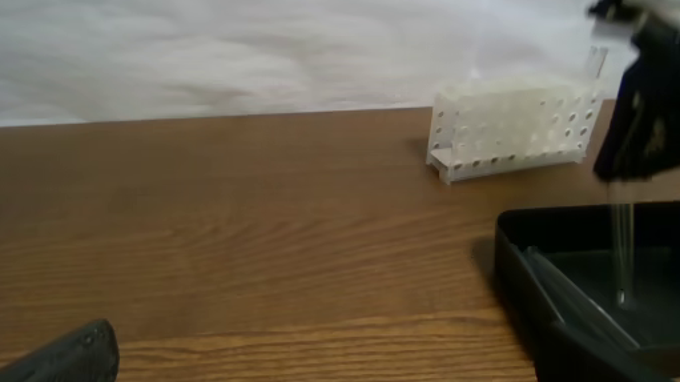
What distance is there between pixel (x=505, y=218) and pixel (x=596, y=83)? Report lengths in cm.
23.1 cm
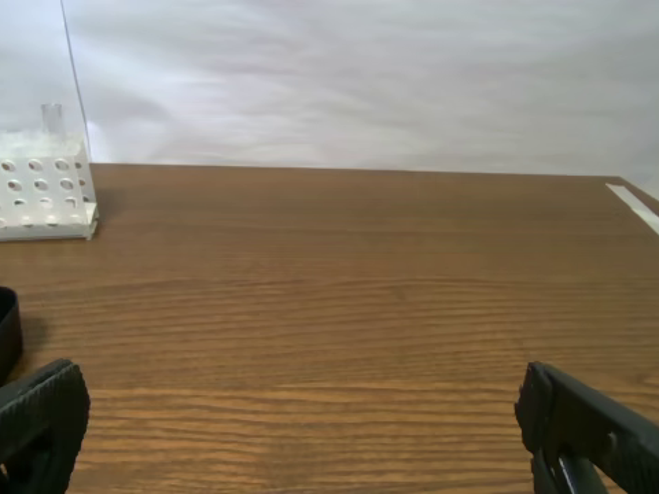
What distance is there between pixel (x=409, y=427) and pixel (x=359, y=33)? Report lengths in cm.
45.5 cm
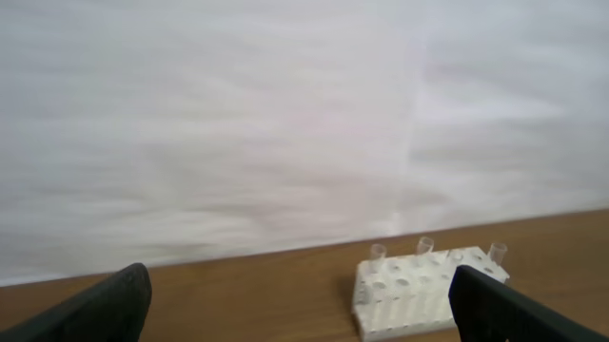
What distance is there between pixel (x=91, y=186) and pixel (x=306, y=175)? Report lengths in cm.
30.9 cm
